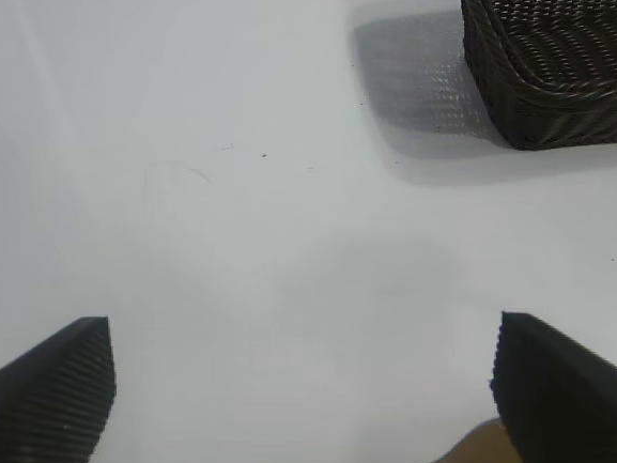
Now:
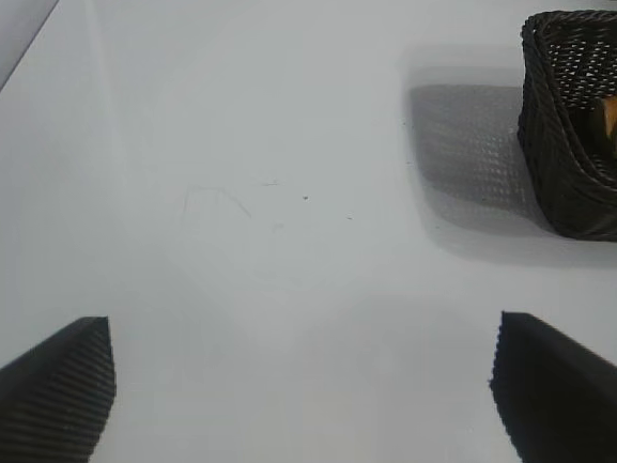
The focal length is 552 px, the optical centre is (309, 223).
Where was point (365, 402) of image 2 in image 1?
[349, 339]
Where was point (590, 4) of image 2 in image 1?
out of view
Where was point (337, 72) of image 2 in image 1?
[278, 25]
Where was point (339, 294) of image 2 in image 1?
[311, 243]
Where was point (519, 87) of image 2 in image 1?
[458, 9]
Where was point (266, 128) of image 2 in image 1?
[216, 94]
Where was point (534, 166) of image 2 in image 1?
[483, 85]
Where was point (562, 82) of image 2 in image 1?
out of view
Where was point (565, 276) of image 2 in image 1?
[526, 187]
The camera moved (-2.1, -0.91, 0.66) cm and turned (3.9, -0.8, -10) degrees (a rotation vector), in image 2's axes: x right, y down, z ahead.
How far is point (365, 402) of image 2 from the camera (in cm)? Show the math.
In image 1: (349, 339)
Lens distortion: small
Without the rotation = (349, 339) rotated by (-3.9, 0.8, 10) degrees = (333, 385)
Parallax in x = 333 − 365 = -32 px
Pixels from centre = 333 − 309 = 24 px
Depth = (focal length × move right − pixels from centre × move ahead) / parallax = (552 × (-2.1) − 24 × 0.66) / (-32) = (-1159.2 − 15.84) / (-32) = -1175.04 / (-32) = 36.7 cm
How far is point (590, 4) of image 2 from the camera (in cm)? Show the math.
In image 1: out of view, so can't triangulate
Estimated depth ≈ 72.4 cm
